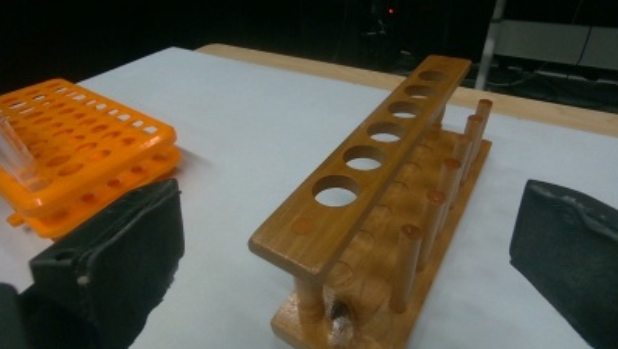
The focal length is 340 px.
Q: If you measured straight from pixel x=42, y=191 to pixel x=370, y=283 with a ruler, what would you get (meters)?
A: 0.232
Q: Is pixel x=503, y=76 nearer to the camera than pixel x=420, y=211, or the other way round?
A: pixel x=420, y=211
Q: Please tell me the depth of pixel x=47, y=177 as seen from the camera. Use meters.
A: 0.250
Q: does pixel x=583, y=76 sit closer to the lens than pixel x=370, y=283 does
A: no
Q: Estimate, in the real 3D scene, the distance from pixel x=229, y=127 to pixel x=583, y=76. Use meters.
A: 2.073
Q: In this image, which is closer: pixel x=229, y=127 or pixel x=42, y=191?
A: pixel x=42, y=191
Q: Distance from pixel x=47, y=177 to pixel x=503, y=76 (meters)?
A: 2.096
